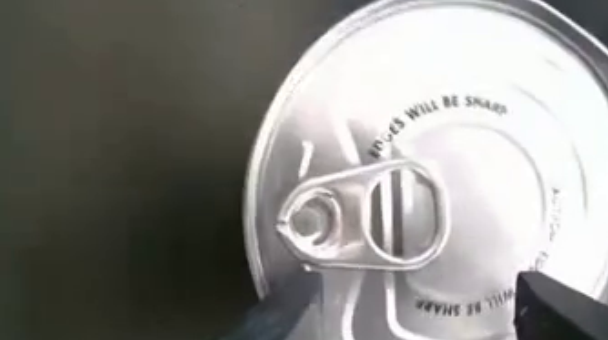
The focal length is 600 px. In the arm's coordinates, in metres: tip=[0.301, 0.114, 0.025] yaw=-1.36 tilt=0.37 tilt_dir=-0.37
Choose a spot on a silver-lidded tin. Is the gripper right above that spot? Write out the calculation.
Silver-lidded tin: pixel (456, 206)
Where the gripper would land: (426, 293)
Gap right in the image ≈ 0.006 m
Gap up in the image ≈ 0.016 m
Image right, in the arm's axes = (cos(yaw), sin(yaw)) = (cos(-1.36), sin(-1.36)) = (0.209, -0.978)
Image up, in the arm's axes = (-sin(yaw), cos(yaw)) = (0.978, 0.209)
Move = gap right * image right + gap up * image up = 0.006 * (0.209, -0.978) + 0.016 * (0.978, 0.209) = (0.017, -0.003) m
Goal = tip + move = (0.301, 0.114) + (0.017, -0.003) = (0.318, 0.111) m
Distance to move = sqrt(0.017^2 + (-0.003)^2) = 0.017 m
Lined up (within 0.02 m)? 0.017 < 0.02, so yes
